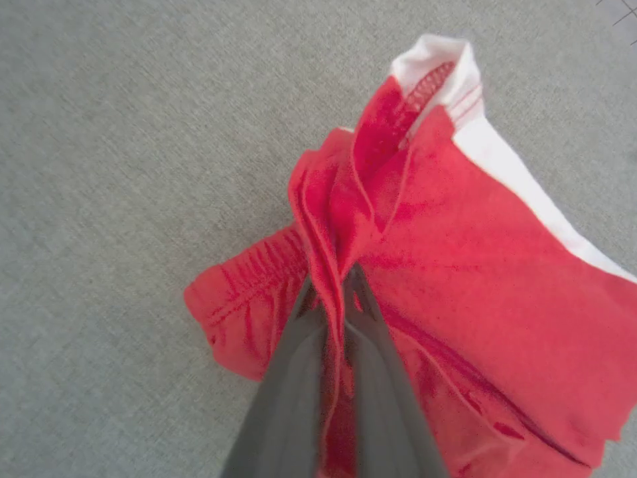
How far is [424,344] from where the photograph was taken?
0.122 meters

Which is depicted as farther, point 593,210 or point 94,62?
point 593,210

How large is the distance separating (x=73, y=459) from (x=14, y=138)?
0.415ft

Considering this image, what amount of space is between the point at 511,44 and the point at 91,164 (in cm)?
21.0

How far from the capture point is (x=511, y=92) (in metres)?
0.165

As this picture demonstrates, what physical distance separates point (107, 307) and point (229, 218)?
0.188 feet

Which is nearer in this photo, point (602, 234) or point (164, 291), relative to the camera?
point (164, 291)

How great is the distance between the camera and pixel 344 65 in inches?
5.86

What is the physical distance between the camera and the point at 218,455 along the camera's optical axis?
4.99 inches

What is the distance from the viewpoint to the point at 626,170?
0.573 feet

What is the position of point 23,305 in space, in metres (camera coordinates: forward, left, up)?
(0.123, 0.112, -0.025)

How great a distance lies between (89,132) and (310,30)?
10.4cm

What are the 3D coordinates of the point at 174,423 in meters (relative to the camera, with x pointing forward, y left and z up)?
(0.126, 0.055, -0.071)

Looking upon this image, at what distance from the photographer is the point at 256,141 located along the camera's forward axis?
0.453 feet

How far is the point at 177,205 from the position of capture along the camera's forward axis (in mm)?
131

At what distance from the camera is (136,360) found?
12.6 cm
